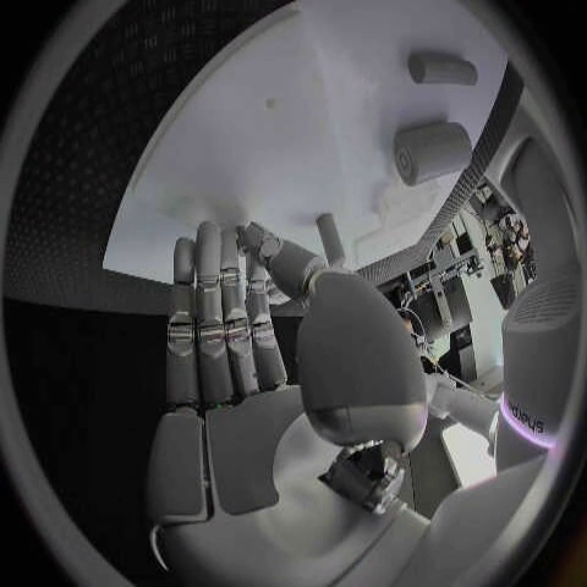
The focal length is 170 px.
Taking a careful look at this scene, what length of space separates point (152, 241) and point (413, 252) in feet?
1.82

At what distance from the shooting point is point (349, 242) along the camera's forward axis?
228 mm

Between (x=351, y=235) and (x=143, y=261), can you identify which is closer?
(x=143, y=261)

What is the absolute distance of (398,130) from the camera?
81 millimetres

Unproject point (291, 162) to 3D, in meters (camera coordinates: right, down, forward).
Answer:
(0.002, -0.070, 0.098)

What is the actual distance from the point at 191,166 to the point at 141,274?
0.13 m

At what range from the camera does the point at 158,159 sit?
63mm

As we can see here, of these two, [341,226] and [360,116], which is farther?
[341,226]

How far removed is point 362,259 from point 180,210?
30.0 centimetres

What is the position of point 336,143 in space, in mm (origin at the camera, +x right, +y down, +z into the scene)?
(33, -80, 91)

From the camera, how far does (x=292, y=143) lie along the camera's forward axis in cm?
8.6

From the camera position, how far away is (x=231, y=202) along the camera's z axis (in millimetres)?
114

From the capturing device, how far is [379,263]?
14.92 inches

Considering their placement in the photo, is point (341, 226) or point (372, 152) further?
point (341, 226)

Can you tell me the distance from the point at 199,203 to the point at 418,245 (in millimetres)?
472

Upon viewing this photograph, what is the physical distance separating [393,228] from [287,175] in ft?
0.62

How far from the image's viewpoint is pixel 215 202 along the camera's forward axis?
108mm

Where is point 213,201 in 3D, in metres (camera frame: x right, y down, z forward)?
(-0.055, -0.054, 0.107)

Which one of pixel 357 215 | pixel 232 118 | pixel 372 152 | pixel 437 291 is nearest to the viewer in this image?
pixel 232 118

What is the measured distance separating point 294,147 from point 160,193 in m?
0.09

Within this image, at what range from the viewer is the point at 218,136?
69 millimetres

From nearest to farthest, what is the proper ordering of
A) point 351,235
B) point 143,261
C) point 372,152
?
1. point 372,152
2. point 143,261
3. point 351,235

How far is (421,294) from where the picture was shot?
1.04 metres
